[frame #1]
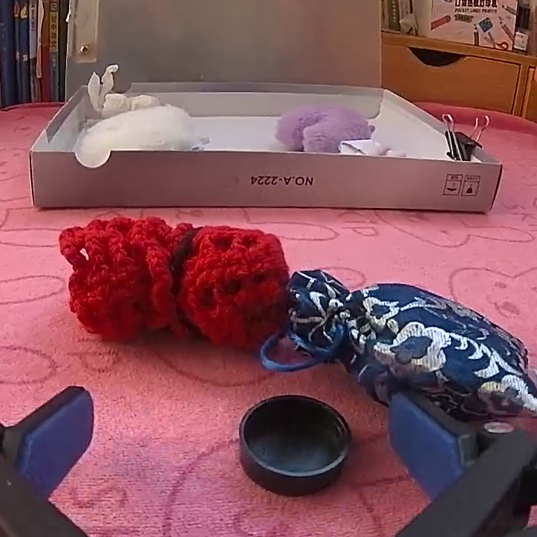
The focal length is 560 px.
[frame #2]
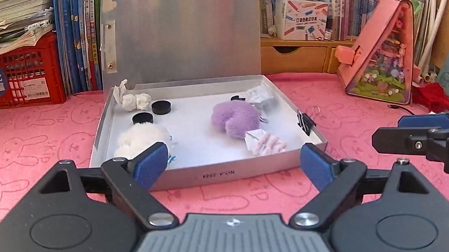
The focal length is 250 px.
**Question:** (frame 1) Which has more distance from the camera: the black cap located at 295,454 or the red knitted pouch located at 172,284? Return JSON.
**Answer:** {"estimate": "red knitted pouch"}

